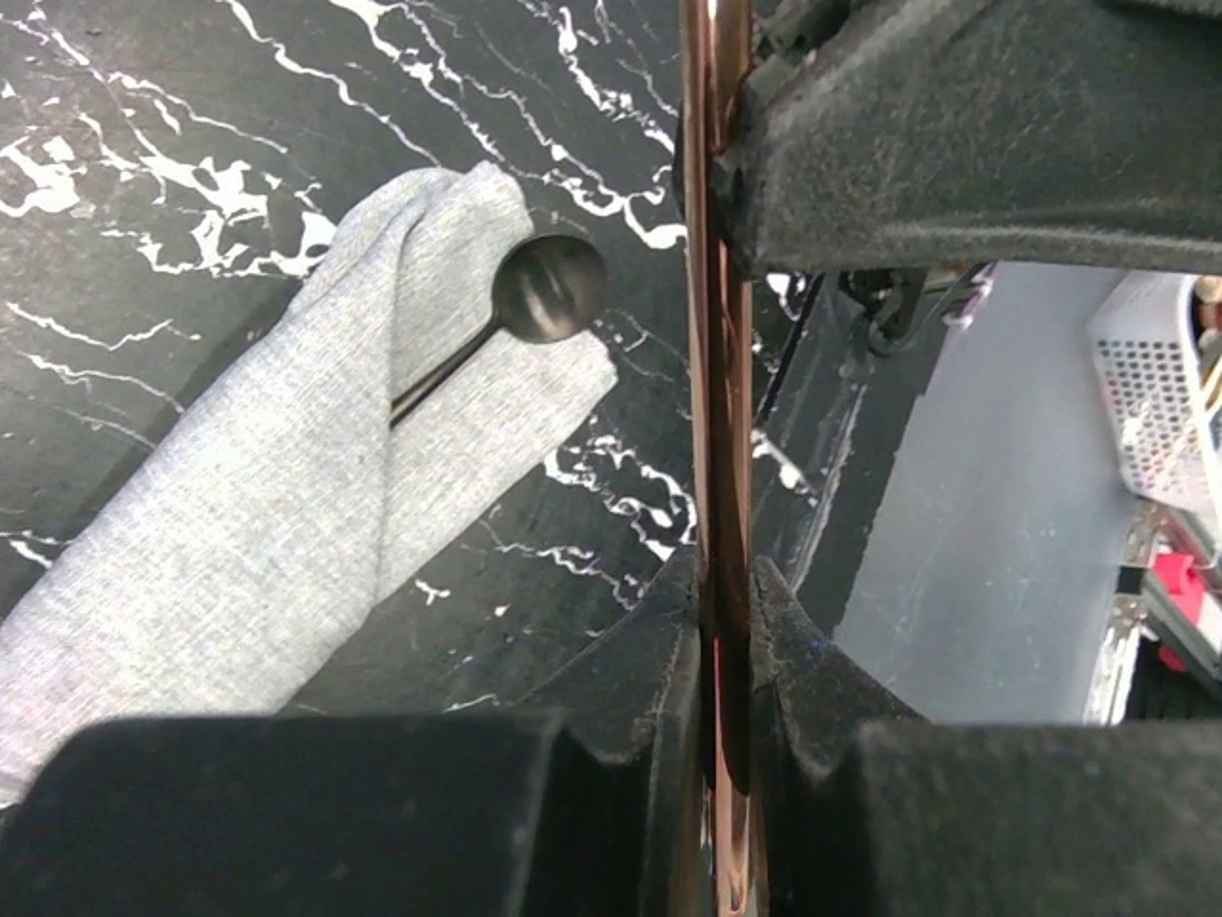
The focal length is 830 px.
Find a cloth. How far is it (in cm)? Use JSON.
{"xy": [289, 507], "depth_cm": 29.0}
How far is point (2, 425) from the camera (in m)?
0.263
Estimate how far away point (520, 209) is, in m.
0.348
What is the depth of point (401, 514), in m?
0.330
